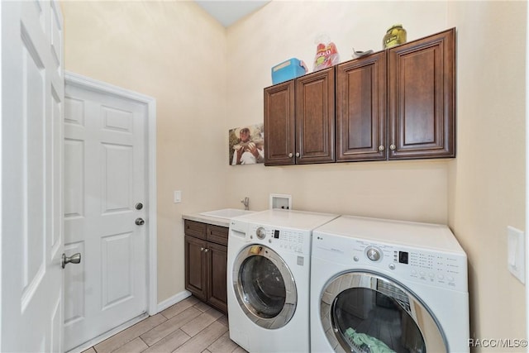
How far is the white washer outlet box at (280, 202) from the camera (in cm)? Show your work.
Opposite edges: (269, 201), (291, 201)
Real size ≈ 23.4 cm
Size in pixels = 291 − 269 = 22 px
Focal length ≈ 210 px
Distance = focal length × real size ÷ size in pixels = 210 × 23.4 ÷ 22 = 223.4 cm
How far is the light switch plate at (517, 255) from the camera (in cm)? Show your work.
Opposite edges: (515, 227), (516, 278)
Real size ≈ 12.9 cm
Size in pixels = √((516 − 515)² + (278 − 227)²) = 51 px
Distance = focal length × real size ÷ size in pixels = 210 × 12.9 ÷ 51 = 53.1 cm
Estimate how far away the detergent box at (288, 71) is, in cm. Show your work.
Opposite edges: (271, 76), (305, 64)
Real size ≈ 32.5 cm
Size in pixels = √((305 − 271)² + (76 − 64)²) = 36 px
Distance = focal length × real size ÷ size in pixels = 210 × 32.5 ÷ 36 = 189.6 cm
